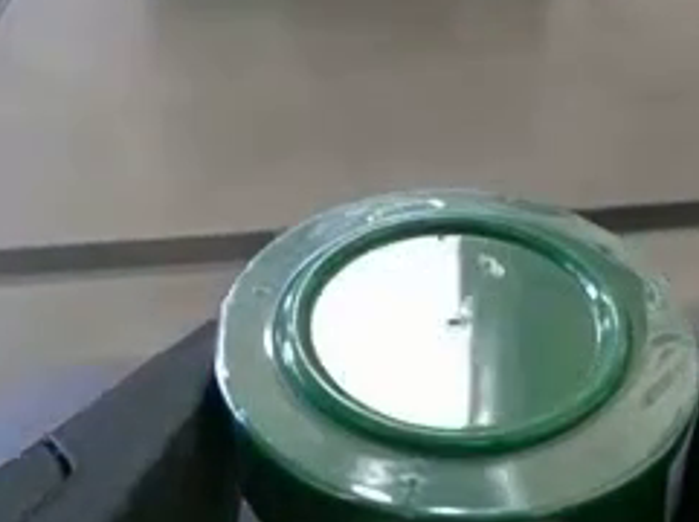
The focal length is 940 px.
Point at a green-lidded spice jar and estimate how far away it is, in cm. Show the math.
Pixel: (456, 361)
Edges: (230, 406), (694, 406)
Size in the image = 694 − 230 = 464 px
Physical size ≈ 4.1 cm
Depth = focal length × physical size / size in the image = 940 × 4.1 / 464 = 8.3 cm
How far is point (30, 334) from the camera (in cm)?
148.6
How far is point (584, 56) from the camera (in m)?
2.077
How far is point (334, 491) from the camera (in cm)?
7.8
